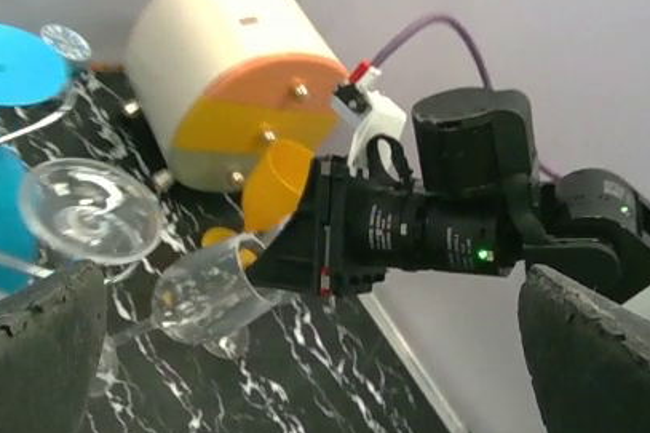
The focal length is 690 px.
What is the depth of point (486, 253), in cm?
43.4
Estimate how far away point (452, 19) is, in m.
0.884
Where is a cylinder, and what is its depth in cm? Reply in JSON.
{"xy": [237, 72], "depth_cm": 74.2}
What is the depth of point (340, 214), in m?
0.476
